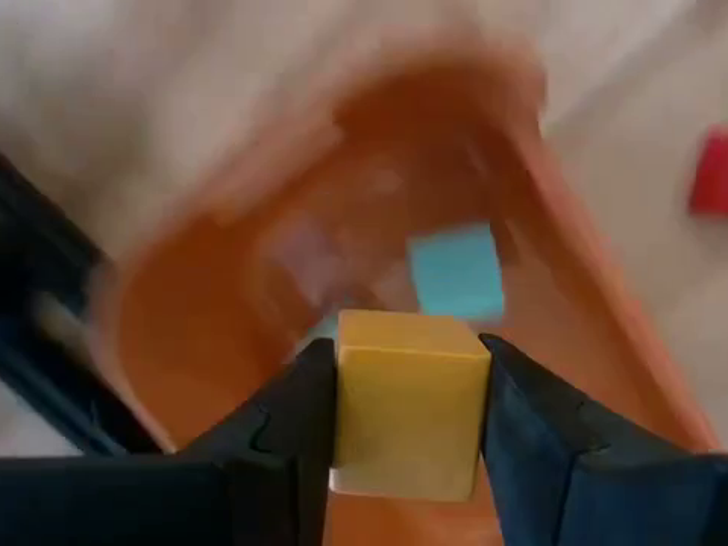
The vector from the teal block at (455,273) to the orange tray at (584,260) has a length of 0.059 metres.
Relative to the camera, the orange tray at (584,260) sits at a depth of 0.197 metres.
Going straight from the spot at (593,134) to the small yellow cube at (411,398) covers 0.149 metres.
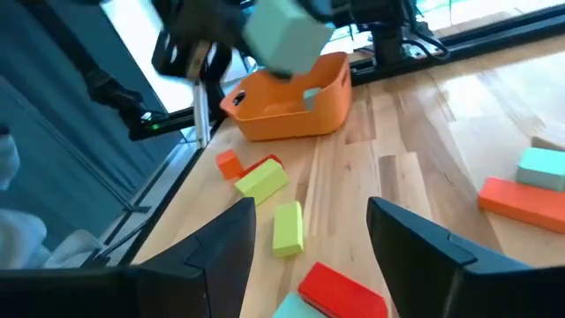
The vector from the spot at (226,278) to the teal cube at (284,35) has a length of 0.106 metres.
Relative to the camera, the orange tray at (291,105) sits at a depth of 0.547 metres.
Going straight from the light green bar at (287,227) to the spot at (414,183) covers 0.144 metres.
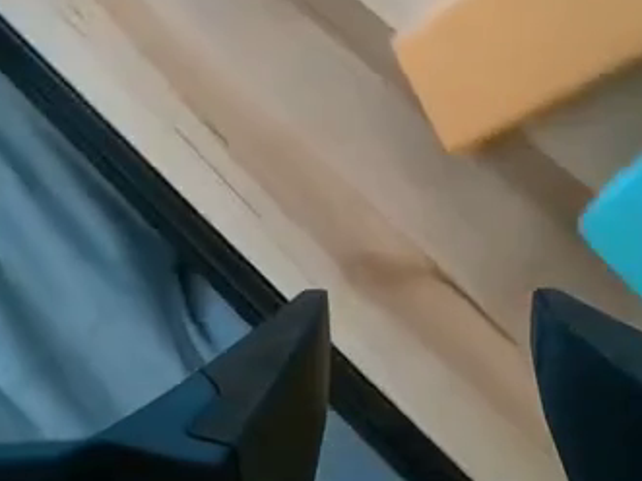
The vector from the spot at (125,86) to the spot at (472,26) has a length of 0.135 metres.
Relative to the camera, the spot at (196,241) sits at a depth of 0.226 metres.
Going straight from the spot at (507,63) to the spot at (235,291) covers 0.133 metres.
